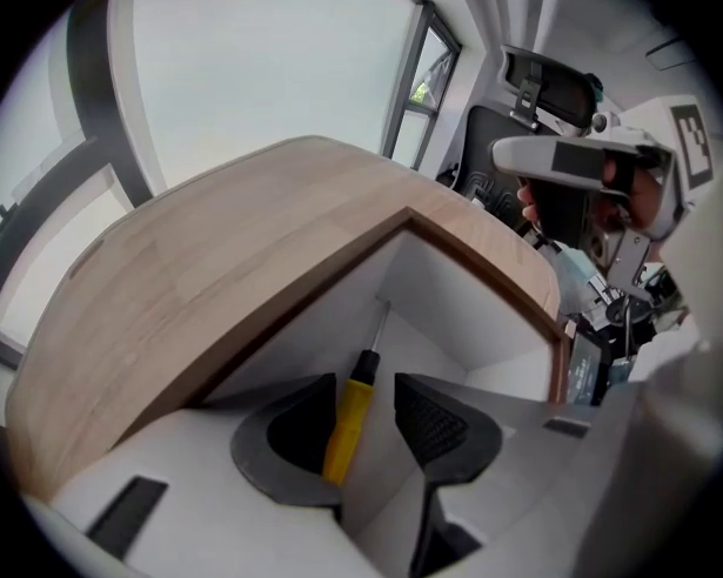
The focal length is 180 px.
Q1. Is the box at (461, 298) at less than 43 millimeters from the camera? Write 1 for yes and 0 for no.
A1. 0

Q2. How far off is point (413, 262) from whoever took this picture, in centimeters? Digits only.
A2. 10.8

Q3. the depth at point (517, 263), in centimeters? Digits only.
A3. 25.2

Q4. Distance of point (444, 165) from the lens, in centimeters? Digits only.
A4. 189.4

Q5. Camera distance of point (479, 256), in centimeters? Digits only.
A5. 8.2

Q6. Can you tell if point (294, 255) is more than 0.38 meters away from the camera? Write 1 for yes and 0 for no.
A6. 0

